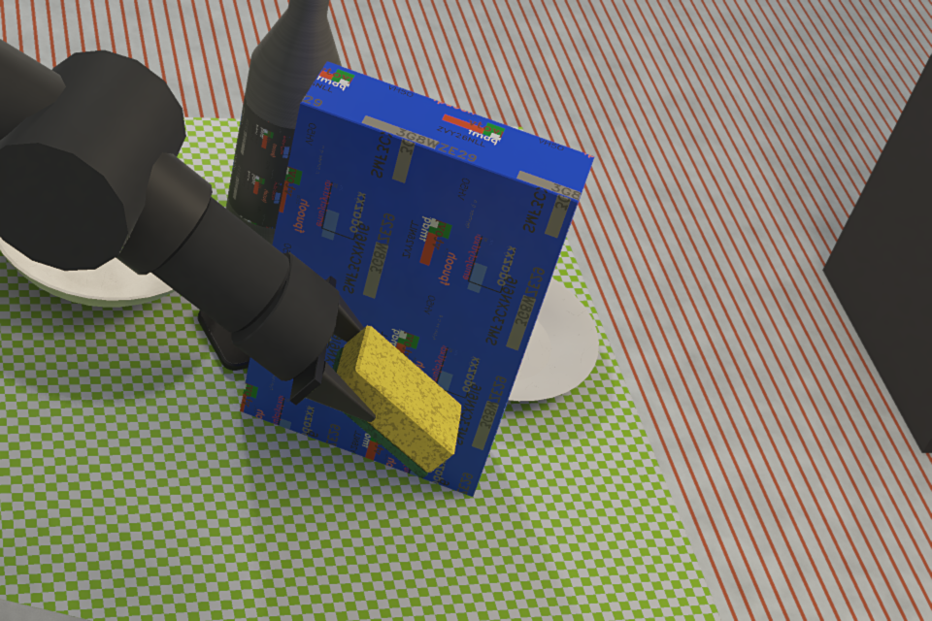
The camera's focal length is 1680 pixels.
When point (249, 41) and the box @ (422, 249) are compared by distance to the camera, the closer is the box @ (422, 249).
Along the camera's viewing axis, the sponge @ (399, 402) is 1.08 meters out.
Of point (574, 368) and point (271, 578), the one with the larger depth is point (574, 368).
